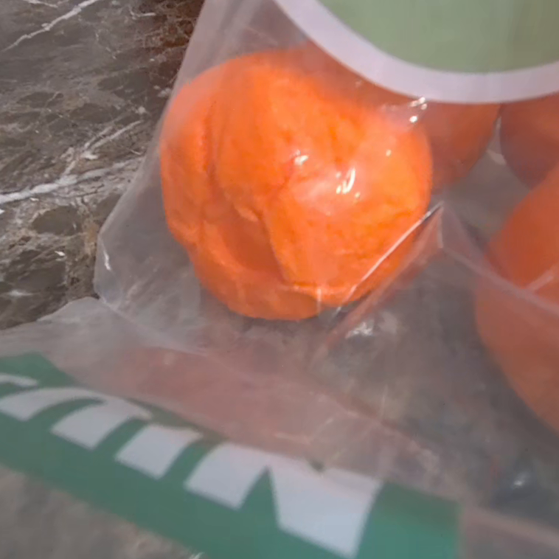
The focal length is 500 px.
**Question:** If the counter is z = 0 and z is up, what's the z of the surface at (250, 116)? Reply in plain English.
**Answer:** It's 5.9 centimetres up.

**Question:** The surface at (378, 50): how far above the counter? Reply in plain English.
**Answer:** Its height is 7.2 centimetres.

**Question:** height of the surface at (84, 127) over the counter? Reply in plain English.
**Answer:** Its height is 0.0 centimetres.

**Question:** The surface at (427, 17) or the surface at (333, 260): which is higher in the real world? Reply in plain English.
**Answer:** The surface at (427, 17) is higher.

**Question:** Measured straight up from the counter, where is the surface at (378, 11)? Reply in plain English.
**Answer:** It's 7.8 centimetres up.

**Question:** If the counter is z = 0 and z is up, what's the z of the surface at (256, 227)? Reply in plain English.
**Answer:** Its height is 4.2 centimetres.

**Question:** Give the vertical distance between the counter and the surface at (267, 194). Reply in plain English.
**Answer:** It's 4.9 centimetres up.

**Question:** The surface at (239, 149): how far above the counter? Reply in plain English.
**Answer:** Its height is 5.4 centimetres.

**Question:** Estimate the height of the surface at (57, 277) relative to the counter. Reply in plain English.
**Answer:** Its height is 0.0 centimetres.

